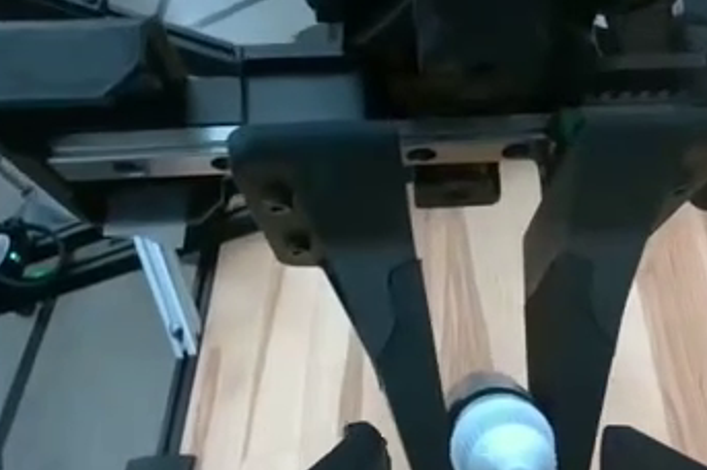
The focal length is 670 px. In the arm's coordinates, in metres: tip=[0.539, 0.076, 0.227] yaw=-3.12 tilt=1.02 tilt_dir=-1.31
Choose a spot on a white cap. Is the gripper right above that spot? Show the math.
White cap: pixel (501, 442)
Where the gripper would land: (498, 450)
Gap right in the image ≈ 0.001 m
Gap up in the image ≈ 0.000 m
Image right, in the arm's axes = (cos(yaw), sin(yaw)) = (cos(-3.12), sin(-3.12)) = (-1.000, -0.022)
Image up, in the arm's axes = (-sin(yaw), cos(yaw)) = (0.022, -1.000)
Move = gap right · image right + gap up · image up = 0.001 · (-1.000, -0.022) + 0.000 · (0.022, -1.000) = (-0.001, 0.000) m
Goal = tip + move = (0.539, 0.076) + (-0.001, 0.000) = (0.538, 0.076) m
Distance to move = √((-0.001)² + 0.000²) = 0.001 m
Lined up (within 0.02 m)? 0.001 < 0.02, so yes
